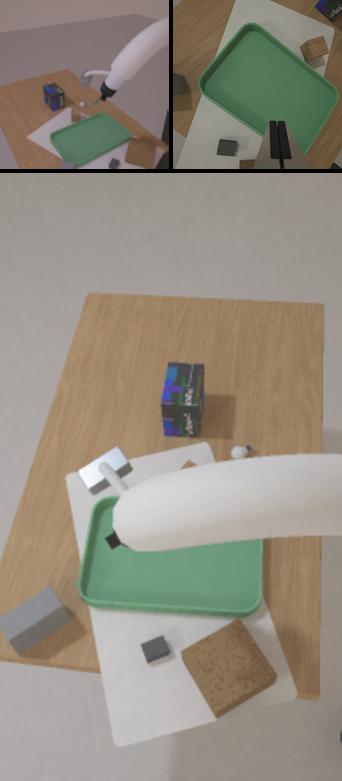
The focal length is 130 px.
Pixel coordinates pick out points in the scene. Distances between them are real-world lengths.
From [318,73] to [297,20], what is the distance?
155 millimetres

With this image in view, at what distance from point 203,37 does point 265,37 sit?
5.76 inches

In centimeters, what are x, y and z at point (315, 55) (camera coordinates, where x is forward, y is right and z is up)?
(29.2, 13.6, 6.8)

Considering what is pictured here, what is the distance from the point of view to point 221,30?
31.4 cm

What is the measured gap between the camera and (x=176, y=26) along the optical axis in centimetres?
30.3

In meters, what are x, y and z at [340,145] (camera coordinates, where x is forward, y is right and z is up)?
(0.333, 0.226, -0.165)

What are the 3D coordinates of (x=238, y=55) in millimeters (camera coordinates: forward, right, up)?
(312, -45, 71)

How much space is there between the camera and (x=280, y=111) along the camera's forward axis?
31.6 cm

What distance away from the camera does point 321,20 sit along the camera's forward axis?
1.145ft

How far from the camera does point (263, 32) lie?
0.312 meters

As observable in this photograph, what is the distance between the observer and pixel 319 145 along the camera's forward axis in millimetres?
326

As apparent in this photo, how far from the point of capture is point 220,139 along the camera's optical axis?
0.963 ft

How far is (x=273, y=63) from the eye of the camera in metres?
0.321

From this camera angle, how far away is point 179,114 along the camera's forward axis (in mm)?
292
